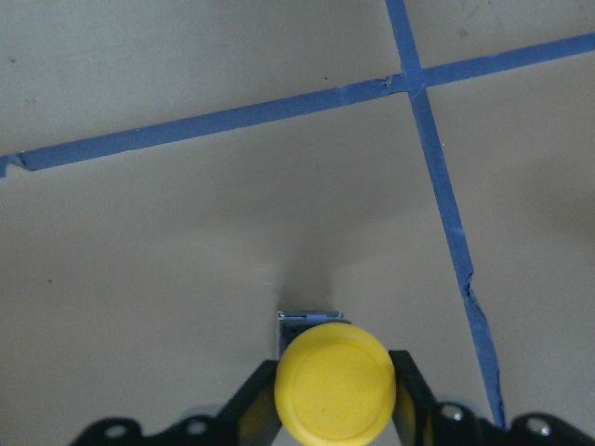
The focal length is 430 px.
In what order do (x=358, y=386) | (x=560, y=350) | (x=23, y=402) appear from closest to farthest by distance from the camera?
(x=358, y=386)
(x=23, y=402)
(x=560, y=350)

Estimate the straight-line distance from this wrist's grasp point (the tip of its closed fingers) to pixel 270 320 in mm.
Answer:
61

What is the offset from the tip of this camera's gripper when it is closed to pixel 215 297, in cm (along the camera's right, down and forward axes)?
(-5.3, -2.1, 5.2)

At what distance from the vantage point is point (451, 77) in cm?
23.0

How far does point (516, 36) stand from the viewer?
23.5 cm

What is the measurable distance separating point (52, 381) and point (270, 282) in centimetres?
11.2

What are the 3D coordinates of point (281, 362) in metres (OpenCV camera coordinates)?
(-0.006, 0.046, 0.143)

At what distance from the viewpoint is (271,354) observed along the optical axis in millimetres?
213

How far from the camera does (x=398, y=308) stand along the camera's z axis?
0.220 metres

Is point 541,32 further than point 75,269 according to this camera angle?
Yes

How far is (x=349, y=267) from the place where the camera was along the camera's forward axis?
21.9 centimetres

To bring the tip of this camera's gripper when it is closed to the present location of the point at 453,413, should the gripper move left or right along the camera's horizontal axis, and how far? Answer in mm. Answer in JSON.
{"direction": "right", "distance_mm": 27}

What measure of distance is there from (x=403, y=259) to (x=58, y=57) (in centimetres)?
19.9

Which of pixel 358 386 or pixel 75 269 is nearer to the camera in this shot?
pixel 358 386

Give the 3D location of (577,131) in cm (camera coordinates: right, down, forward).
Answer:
(15.2, -5.0, 23.5)

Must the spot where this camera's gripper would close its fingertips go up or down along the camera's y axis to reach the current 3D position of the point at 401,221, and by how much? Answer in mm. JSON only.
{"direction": "up", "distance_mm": 58}

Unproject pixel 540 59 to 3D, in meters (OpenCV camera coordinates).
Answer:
(0.132, -0.089, 0.235)

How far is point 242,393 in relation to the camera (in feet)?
0.423

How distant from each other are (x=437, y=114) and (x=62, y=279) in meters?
0.205

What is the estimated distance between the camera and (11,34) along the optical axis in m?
0.210

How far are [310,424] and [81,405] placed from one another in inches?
5.11

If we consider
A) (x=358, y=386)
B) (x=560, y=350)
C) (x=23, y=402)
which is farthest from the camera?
(x=560, y=350)

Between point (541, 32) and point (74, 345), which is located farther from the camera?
point (541, 32)

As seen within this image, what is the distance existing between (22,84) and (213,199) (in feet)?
0.352

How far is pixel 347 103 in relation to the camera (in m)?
0.224

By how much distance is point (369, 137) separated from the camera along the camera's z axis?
0.224 m
